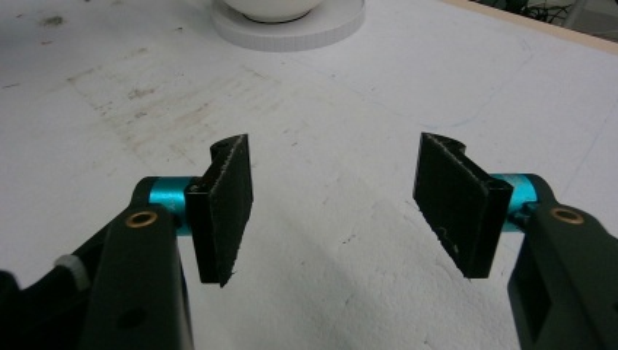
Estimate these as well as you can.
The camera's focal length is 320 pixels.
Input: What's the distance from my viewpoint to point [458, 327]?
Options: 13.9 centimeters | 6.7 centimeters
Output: 13.9 centimeters
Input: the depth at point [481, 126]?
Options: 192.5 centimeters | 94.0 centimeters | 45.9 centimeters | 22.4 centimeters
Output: 22.4 centimeters
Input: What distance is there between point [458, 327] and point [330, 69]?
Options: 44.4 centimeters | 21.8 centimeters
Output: 21.8 centimeters
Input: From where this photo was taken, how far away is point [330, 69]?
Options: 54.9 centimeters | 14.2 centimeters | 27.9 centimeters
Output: 27.9 centimeters
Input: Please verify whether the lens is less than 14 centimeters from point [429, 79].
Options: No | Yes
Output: No
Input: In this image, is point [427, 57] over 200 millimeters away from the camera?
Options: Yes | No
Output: Yes
